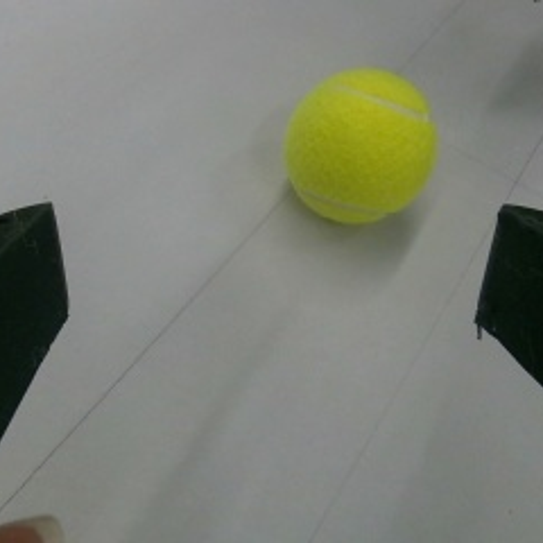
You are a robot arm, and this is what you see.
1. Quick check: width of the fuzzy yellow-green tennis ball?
About 2.4 inches.
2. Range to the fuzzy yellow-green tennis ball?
About 7.5 inches.
